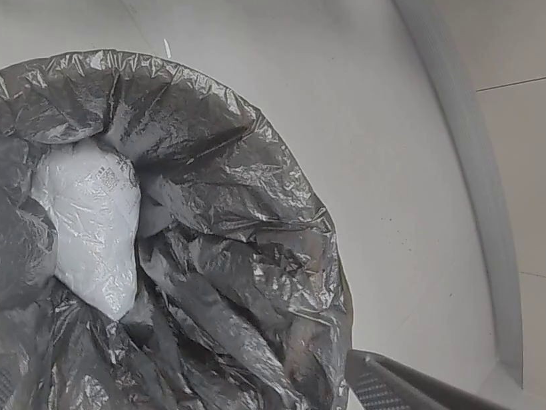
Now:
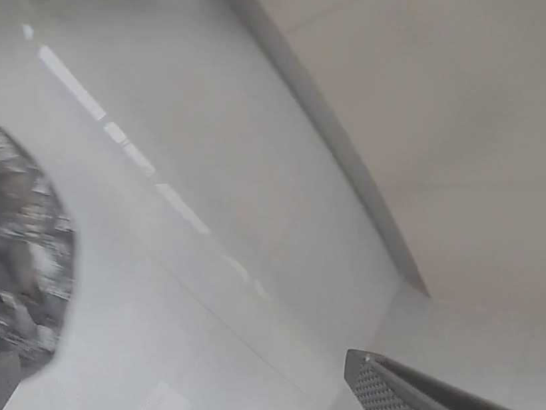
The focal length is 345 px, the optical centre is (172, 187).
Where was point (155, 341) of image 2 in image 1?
hidden
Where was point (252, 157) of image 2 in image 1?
[409, 213]
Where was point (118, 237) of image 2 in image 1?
hidden
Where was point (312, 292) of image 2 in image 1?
[423, 363]
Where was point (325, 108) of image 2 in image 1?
[484, 174]
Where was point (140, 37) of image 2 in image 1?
[330, 58]
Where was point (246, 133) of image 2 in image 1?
[408, 186]
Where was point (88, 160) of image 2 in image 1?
hidden
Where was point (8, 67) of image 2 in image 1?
[192, 61]
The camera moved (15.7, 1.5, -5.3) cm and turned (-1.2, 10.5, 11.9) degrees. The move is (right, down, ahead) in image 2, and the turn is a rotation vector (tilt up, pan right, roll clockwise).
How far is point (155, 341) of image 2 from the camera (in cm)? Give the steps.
Match in image 1: hidden, so can't triangulate
Estimated depth ≈ 55.8 cm
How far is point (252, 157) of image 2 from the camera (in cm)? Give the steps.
Match in image 1: (409, 213)
Lens distortion: too large to triangulate
Estimated depth ≈ 65.2 cm
